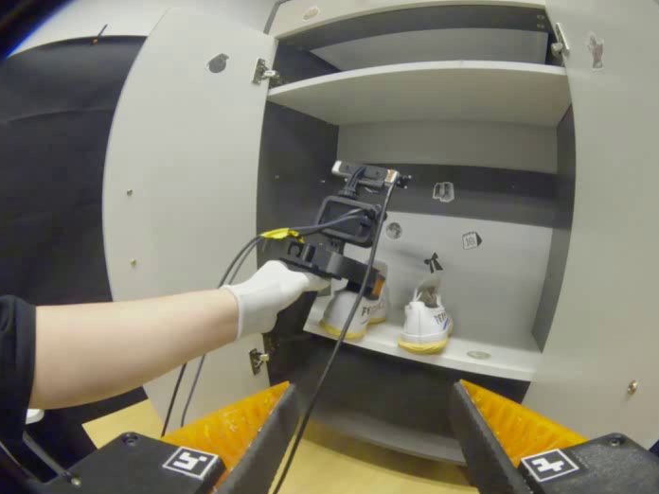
**Is pixel (594, 178) located more distant from the camera compared to pixel (348, 305)? Format: JSON**
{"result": false}

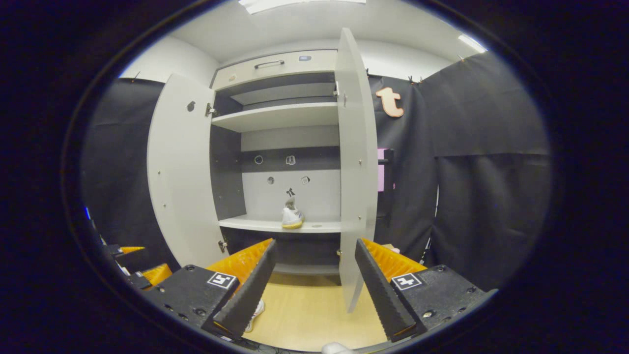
**Is pixel (267, 205) located more distant from the camera compared to pixel (423, 111)? Format: JSON**
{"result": false}

